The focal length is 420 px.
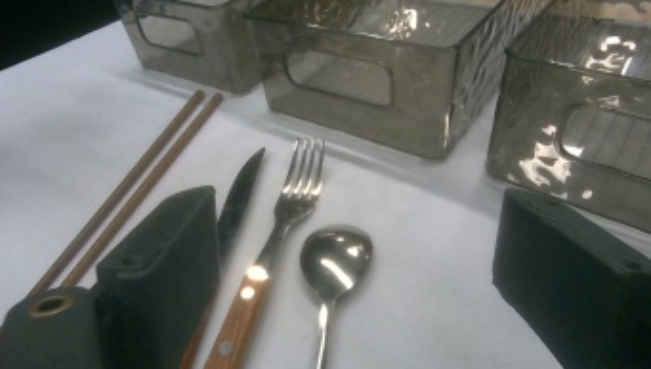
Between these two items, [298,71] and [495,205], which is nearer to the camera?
[495,205]

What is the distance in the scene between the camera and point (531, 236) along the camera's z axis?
8.6 centimetres

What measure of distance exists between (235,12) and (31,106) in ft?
0.753

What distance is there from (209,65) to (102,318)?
1.059ft

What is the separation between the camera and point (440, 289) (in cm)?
19.9

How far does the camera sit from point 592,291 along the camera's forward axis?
71mm

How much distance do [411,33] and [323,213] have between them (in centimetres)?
24.4

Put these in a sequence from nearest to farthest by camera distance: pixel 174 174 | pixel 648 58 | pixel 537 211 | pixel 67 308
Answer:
pixel 67 308 < pixel 537 211 < pixel 174 174 < pixel 648 58

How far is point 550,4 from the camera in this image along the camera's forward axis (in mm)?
234

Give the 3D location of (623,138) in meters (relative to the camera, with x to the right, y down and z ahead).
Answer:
(0.133, -0.020, 0.186)

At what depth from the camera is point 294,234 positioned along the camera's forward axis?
23.4cm

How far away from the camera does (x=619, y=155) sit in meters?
0.195

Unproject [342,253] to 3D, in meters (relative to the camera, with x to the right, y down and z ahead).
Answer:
(0.009, 0.035, 0.215)

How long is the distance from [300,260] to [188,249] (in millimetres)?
138

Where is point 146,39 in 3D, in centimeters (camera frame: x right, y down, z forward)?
(-16.9, -13.7, 38.6)

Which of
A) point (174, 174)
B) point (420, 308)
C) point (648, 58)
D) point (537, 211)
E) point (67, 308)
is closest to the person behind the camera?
point (67, 308)

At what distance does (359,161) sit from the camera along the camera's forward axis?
0.903 feet

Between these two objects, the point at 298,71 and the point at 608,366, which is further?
the point at 298,71

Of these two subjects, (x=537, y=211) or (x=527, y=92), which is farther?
(x=527, y=92)

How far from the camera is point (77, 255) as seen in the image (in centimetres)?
24.2

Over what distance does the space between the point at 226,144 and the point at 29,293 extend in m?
0.151

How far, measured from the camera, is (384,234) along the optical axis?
228 mm
